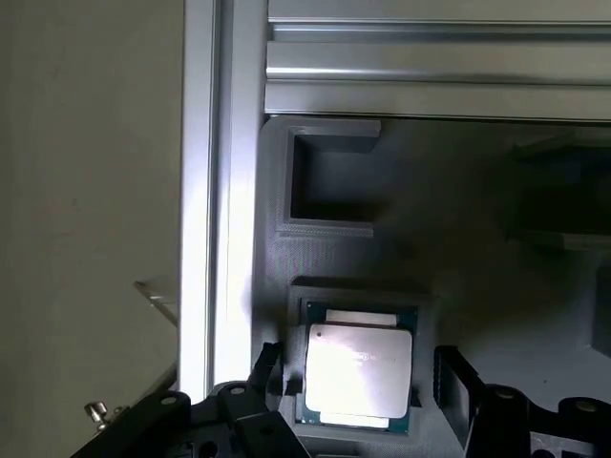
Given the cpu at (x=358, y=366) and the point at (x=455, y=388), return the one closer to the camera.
The point at (x=455, y=388)

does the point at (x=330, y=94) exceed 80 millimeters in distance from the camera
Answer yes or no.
Yes

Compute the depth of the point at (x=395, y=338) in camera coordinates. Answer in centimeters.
About 14.6 centimeters

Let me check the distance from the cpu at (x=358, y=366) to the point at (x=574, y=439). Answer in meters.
About 0.077 meters

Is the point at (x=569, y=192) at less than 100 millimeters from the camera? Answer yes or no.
No

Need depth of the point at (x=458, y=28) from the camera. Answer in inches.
About 6.1 inches

